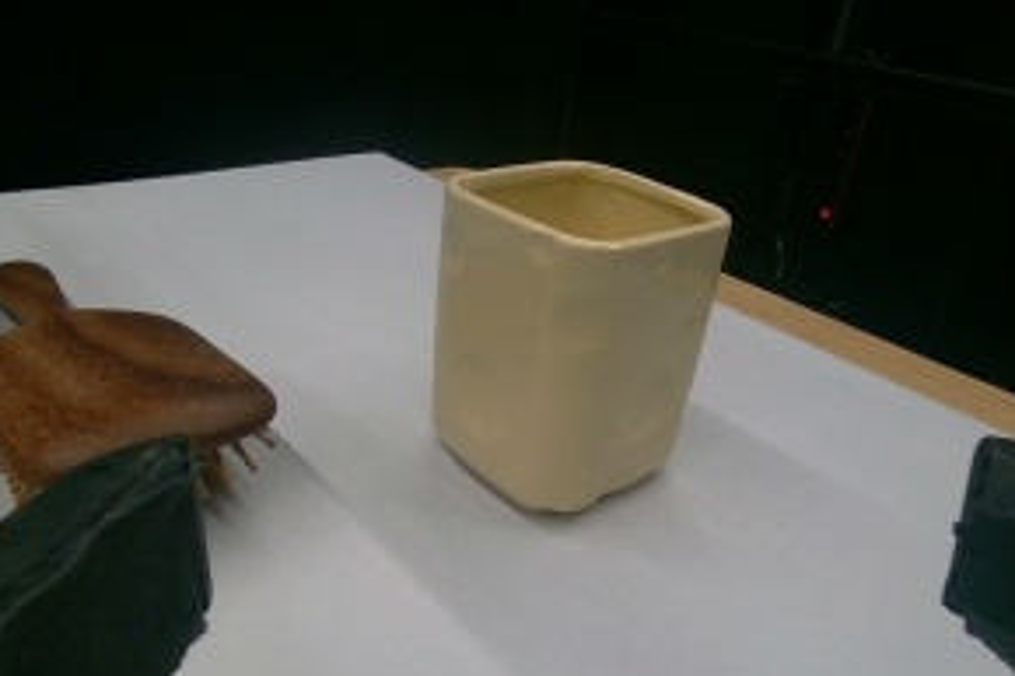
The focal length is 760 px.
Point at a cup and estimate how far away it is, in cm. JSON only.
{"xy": [579, 253], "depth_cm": 22.4}
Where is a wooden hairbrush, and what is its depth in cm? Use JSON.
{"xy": [92, 383], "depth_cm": 24.5}
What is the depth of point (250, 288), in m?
0.431
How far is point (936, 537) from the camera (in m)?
0.297
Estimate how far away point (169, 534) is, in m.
0.075
